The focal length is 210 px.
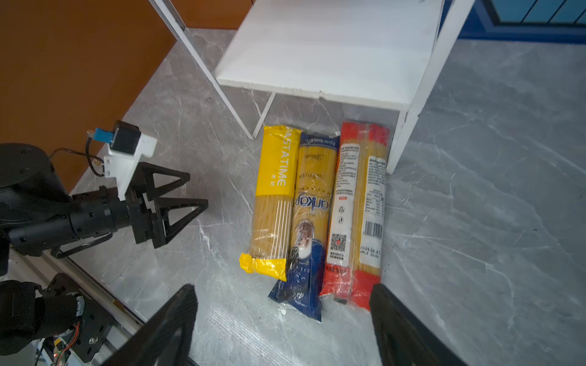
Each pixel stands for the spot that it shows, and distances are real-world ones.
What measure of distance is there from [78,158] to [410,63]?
832 mm

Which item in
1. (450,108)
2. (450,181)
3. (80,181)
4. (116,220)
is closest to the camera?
(116,220)

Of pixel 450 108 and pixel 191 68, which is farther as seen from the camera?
pixel 191 68

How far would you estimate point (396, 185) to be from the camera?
0.352 m

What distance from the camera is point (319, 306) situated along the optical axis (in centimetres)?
29.7

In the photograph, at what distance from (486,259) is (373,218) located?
0.511 ft

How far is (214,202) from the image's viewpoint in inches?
16.97

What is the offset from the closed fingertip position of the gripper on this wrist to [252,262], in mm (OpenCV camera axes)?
(-55, 75, 233)

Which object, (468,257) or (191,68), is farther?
(191,68)

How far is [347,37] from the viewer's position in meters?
0.280

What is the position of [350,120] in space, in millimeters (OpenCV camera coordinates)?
(131, -112, 422)

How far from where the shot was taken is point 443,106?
0.383 metres

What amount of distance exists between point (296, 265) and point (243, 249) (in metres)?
0.114

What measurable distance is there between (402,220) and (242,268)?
27.4cm

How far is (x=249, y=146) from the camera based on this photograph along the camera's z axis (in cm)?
46.4

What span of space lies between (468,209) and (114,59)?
929 millimetres

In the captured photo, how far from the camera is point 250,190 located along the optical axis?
0.420 meters

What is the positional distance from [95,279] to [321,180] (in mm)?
512

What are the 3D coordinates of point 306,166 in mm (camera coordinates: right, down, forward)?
(36, -21, 376)

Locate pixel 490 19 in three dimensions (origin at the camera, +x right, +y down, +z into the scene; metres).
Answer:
(0.404, -0.295, 0.406)

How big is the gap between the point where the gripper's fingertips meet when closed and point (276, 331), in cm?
27.9

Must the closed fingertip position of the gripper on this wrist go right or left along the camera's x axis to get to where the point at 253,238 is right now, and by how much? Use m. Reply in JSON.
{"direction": "left", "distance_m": 0.056}

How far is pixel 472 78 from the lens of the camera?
39.0 centimetres

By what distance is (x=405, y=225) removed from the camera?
0.326m

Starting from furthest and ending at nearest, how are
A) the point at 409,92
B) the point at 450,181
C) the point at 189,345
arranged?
the point at 450,181 > the point at 409,92 > the point at 189,345

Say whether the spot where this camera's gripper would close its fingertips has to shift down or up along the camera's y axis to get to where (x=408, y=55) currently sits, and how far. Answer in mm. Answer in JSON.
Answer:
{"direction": "up", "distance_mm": 189}

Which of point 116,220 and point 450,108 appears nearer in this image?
point 116,220
